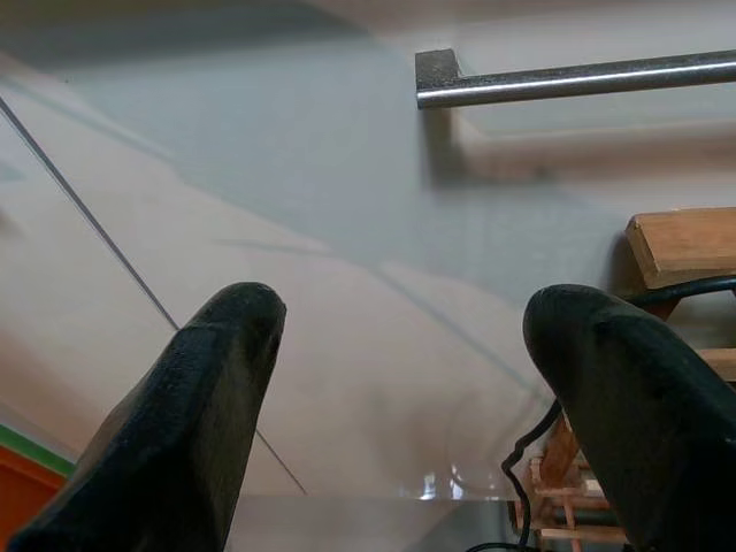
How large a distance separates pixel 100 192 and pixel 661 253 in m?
0.280

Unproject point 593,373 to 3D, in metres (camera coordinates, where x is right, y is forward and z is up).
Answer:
(0.038, 0.078, -0.017)

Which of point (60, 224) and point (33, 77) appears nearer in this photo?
point (33, 77)

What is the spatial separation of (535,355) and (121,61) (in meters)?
0.192

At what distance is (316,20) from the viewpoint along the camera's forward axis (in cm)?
16.8

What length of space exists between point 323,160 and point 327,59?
0.157 feet

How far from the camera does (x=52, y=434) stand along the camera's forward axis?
1.887 feet

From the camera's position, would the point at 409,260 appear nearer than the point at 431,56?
No

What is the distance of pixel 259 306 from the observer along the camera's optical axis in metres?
0.088

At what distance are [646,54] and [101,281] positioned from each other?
32.4 centimetres

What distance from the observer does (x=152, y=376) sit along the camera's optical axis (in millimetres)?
64

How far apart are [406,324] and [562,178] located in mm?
143

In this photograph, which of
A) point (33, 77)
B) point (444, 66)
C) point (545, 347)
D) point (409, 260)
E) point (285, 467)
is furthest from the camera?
point (285, 467)

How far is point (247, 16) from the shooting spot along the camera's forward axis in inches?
6.66

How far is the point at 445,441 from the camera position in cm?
46.4

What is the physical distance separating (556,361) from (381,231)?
164 millimetres

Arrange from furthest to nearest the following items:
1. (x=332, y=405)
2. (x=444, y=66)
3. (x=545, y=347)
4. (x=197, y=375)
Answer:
(x=332, y=405) → (x=444, y=66) → (x=545, y=347) → (x=197, y=375)

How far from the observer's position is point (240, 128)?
0.679 ft

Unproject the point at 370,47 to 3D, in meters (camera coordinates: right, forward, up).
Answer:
(0.002, 0.174, 0.084)

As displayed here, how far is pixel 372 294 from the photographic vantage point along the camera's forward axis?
0.291 m

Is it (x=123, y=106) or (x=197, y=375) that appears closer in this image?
(x=197, y=375)

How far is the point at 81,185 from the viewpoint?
245 millimetres

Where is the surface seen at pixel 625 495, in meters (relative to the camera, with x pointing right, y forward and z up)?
(0.040, 0.072, -0.035)
